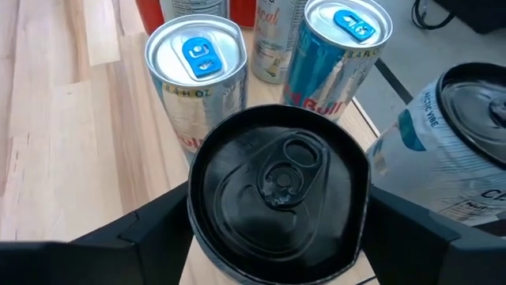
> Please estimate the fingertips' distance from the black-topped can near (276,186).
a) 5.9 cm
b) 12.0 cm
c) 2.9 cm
c
